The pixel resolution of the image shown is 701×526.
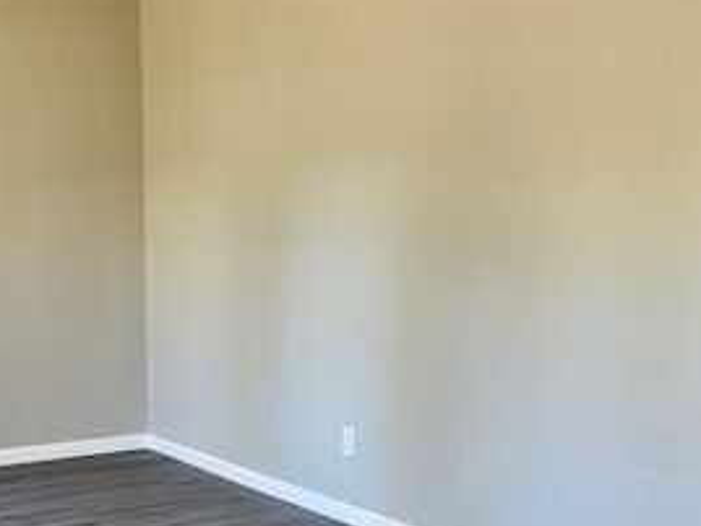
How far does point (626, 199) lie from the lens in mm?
3712

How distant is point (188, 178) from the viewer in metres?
5.77

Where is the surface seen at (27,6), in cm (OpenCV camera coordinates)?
(-150, -120, 576)

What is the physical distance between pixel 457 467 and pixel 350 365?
0.67 meters

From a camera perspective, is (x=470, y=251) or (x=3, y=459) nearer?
(x=470, y=251)

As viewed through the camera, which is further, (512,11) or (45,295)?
(45,295)

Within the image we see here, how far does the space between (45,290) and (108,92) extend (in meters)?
1.00

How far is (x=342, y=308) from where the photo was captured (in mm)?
4826

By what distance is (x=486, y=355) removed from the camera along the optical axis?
4208 mm

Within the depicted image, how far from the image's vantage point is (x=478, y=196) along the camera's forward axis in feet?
13.8

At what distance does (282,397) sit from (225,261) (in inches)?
27.8

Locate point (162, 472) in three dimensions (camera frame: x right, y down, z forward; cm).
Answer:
(-87, 97, 570)

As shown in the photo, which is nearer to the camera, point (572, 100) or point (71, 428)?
point (572, 100)

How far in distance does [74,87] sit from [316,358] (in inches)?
75.5

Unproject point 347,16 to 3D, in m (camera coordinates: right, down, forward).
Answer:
(-0.02, -0.91, 4.71)

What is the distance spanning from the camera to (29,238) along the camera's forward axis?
19.2 ft

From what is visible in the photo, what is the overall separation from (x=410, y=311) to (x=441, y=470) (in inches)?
22.4

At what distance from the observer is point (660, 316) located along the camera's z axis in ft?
11.9

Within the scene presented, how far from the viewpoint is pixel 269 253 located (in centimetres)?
523

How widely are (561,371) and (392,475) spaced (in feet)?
3.17

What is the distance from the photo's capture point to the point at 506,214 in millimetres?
4091

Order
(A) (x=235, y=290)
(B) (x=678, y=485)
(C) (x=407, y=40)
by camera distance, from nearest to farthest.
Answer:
(B) (x=678, y=485) → (C) (x=407, y=40) → (A) (x=235, y=290)

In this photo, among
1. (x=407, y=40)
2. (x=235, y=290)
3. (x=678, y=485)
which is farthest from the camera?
(x=235, y=290)
